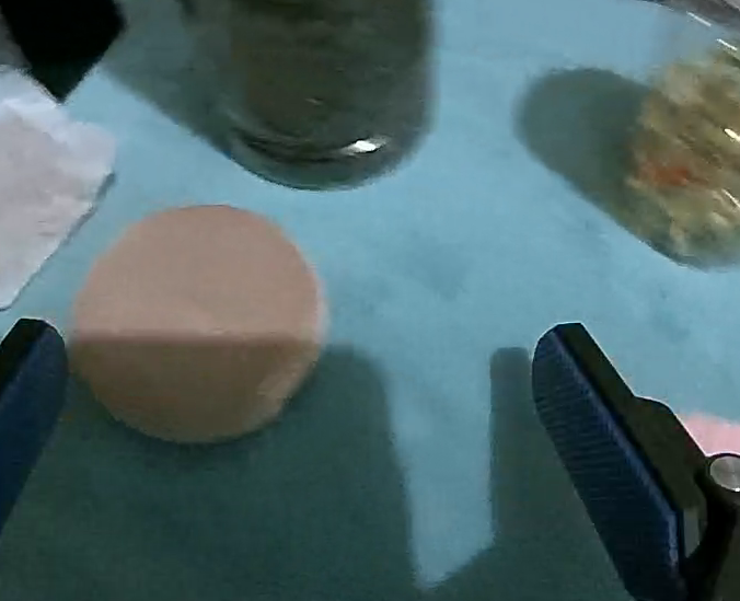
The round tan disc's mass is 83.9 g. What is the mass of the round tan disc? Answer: 83.9 g
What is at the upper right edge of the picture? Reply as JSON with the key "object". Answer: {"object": "clear container with yellowish-green and orange contents"}
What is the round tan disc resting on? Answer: The round tan disc is resting on a blue-green surface.
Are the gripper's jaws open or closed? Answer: The gripper's jaws are open, with a wide gap between them.
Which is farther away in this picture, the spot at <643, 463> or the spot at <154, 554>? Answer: the spot at <154, 554>
